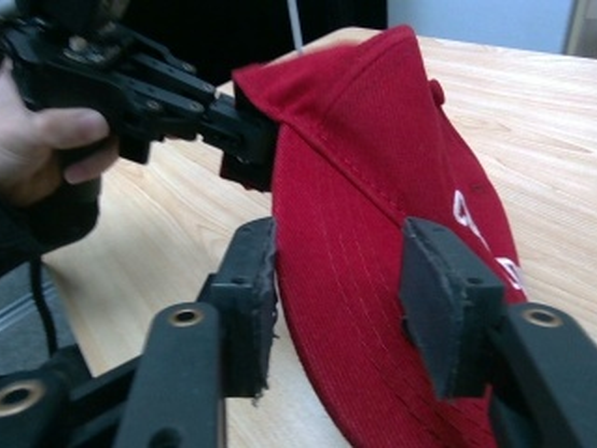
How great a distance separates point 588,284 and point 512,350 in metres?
0.24

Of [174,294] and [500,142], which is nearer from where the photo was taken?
[174,294]

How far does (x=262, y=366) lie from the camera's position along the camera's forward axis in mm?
78

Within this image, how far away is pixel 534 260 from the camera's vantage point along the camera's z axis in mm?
271

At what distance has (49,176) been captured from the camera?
0.814 feet

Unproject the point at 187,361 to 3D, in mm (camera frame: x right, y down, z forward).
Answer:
(-16, 20, 58)

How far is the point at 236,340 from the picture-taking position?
75mm

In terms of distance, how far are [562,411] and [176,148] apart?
504 millimetres

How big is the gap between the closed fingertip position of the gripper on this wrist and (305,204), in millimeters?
28

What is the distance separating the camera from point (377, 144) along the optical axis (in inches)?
6.70

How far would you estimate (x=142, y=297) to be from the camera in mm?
318

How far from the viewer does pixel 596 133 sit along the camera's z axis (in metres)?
0.36

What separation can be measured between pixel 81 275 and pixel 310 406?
24.0 centimetres

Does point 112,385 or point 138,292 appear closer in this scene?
point 112,385

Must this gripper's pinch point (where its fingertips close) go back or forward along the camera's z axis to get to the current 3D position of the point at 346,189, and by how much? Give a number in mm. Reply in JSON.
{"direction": "forward", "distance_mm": 48}

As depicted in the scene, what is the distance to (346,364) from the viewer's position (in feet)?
0.33

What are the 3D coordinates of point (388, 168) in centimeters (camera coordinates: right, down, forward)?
(3.8, -2.3, 17.1)

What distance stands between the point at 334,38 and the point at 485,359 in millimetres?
722

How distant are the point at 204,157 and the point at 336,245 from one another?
0.37 metres

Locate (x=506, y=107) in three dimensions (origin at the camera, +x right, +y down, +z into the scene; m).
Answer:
(0.221, -0.124, 0.425)

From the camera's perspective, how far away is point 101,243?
15.07 inches

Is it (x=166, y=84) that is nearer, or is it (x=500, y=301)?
(x=500, y=301)

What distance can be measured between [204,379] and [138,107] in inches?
7.19

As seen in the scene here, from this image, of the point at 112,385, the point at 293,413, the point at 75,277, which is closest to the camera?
the point at 112,385

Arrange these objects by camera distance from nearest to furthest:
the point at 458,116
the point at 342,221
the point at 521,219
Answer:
the point at 342,221, the point at 521,219, the point at 458,116

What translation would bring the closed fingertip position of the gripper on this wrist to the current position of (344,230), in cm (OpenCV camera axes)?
(0.5, -0.4, 2.7)

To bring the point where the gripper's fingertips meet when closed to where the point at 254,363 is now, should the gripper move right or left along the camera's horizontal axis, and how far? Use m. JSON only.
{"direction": "left", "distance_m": 0.019}
